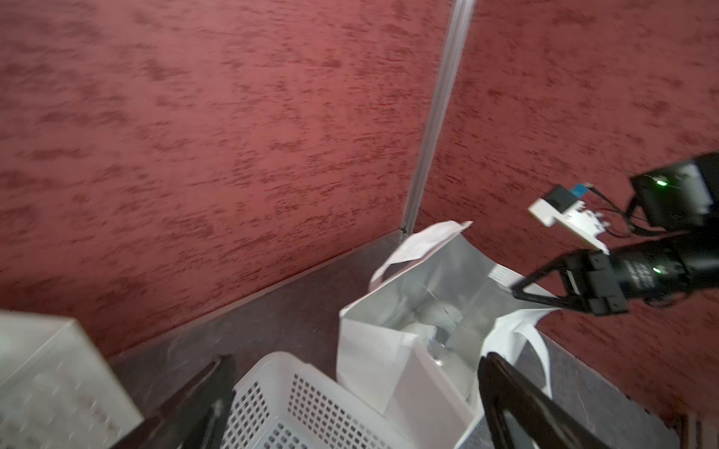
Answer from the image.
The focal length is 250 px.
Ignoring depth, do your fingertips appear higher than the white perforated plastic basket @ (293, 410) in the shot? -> yes
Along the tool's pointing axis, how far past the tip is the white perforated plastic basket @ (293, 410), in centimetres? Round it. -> 17
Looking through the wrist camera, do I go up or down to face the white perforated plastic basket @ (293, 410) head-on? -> down
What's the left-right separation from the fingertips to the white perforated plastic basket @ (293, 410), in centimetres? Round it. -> left: 10
